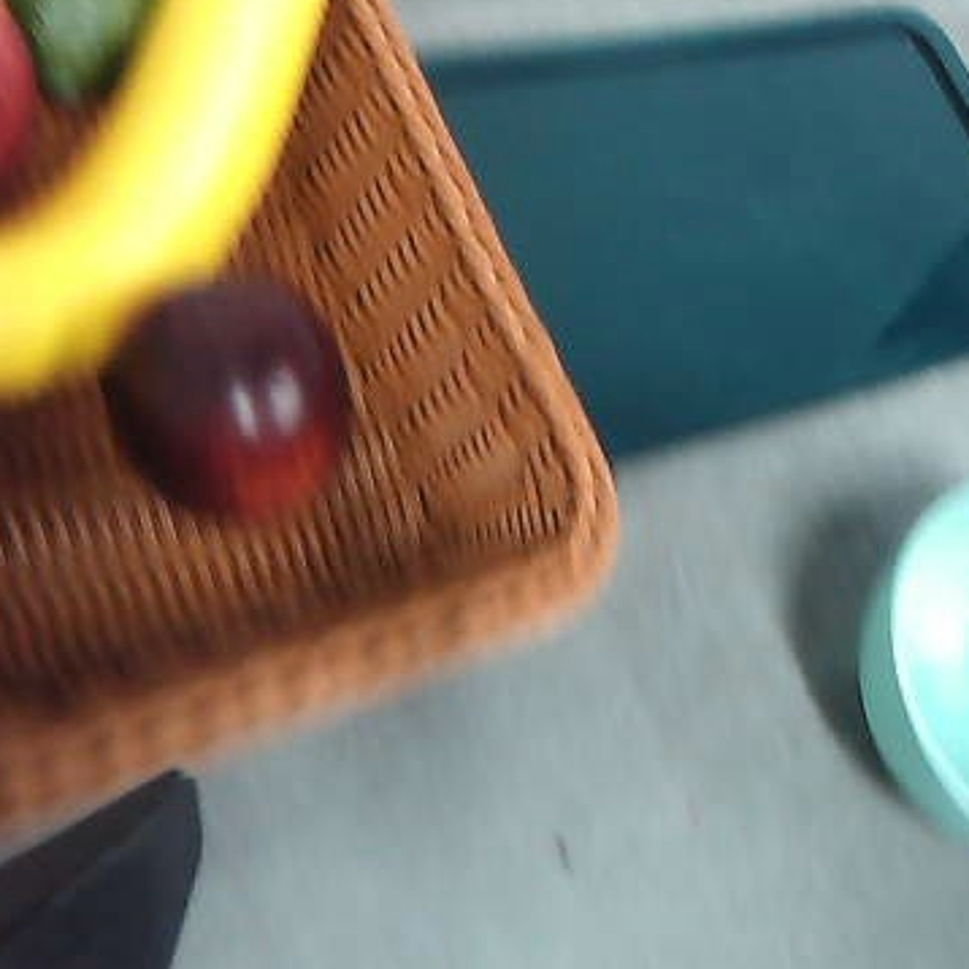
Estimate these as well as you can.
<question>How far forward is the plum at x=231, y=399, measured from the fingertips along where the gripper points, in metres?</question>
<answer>0.185 m</answer>
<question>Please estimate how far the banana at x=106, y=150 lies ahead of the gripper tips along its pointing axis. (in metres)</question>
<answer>0.242 m</answer>
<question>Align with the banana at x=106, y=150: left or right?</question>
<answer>left</answer>
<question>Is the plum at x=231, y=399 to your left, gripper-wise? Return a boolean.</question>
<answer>true</answer>
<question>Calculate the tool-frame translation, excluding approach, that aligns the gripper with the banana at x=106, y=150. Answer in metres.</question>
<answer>0.145 m left, 0.043 m up</answer>
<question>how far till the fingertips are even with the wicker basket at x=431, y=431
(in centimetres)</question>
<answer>24.6 cm</answer>
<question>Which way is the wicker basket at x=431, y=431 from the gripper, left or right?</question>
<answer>left</answer>
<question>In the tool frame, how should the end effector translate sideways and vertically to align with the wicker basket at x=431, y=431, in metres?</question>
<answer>0.063 m left, 0.038 m down</answer>
